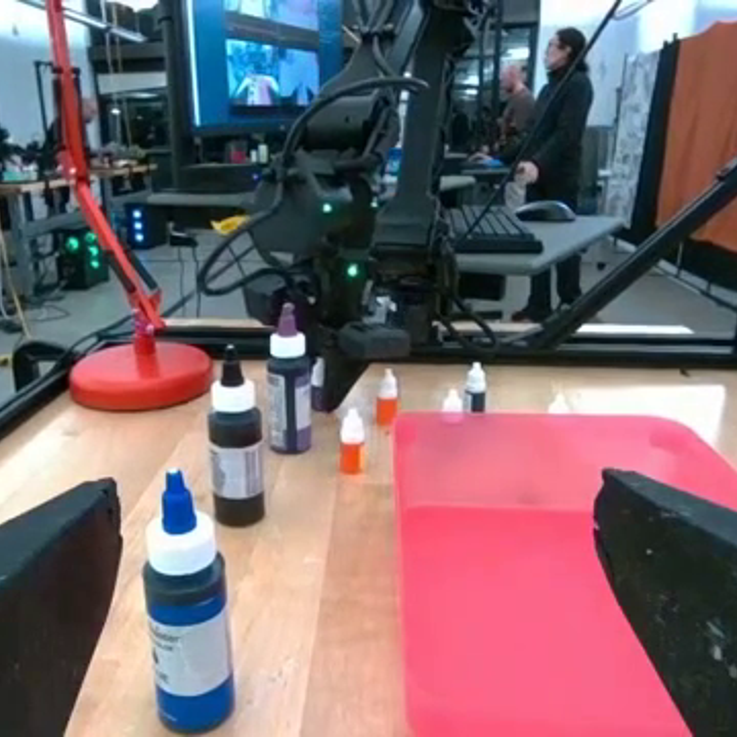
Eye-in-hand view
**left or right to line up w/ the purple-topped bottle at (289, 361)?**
left

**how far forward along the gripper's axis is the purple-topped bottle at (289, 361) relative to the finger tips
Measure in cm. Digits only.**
39.1

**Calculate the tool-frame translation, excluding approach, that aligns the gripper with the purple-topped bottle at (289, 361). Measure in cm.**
left by 1.4; down by 11.0

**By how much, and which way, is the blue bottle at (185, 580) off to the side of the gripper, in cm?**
left by 5.4

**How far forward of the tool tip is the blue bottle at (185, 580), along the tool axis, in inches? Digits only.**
4.9

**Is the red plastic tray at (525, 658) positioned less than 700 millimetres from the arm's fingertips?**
yes

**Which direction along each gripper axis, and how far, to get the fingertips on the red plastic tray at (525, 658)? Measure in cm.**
right by 10.6; down by 19.1; forward by 16.7

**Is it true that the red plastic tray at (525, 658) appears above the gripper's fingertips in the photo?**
no

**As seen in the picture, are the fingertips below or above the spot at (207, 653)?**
above

